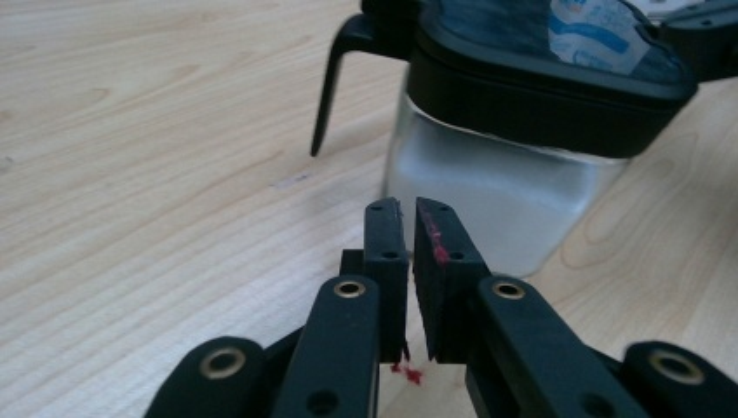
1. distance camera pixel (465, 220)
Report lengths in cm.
13.1 cm or so.
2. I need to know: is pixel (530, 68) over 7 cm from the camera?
yep
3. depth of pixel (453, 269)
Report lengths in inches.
2.9 in, roughly.
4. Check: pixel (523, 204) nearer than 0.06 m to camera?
nope
